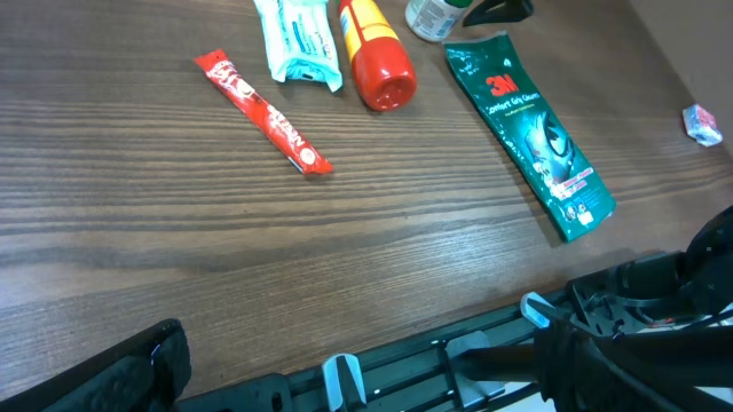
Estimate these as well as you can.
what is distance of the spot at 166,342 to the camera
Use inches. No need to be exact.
The spot at 166,342 sits about 3in away.
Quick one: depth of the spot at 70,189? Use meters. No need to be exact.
Its depth is about 0.26m.
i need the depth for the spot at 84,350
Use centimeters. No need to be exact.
I'd estimate 23cm.
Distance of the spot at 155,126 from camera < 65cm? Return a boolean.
true
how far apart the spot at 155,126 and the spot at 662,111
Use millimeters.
It's about 823mm.
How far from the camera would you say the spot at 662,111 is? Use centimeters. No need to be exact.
Around 68cm.
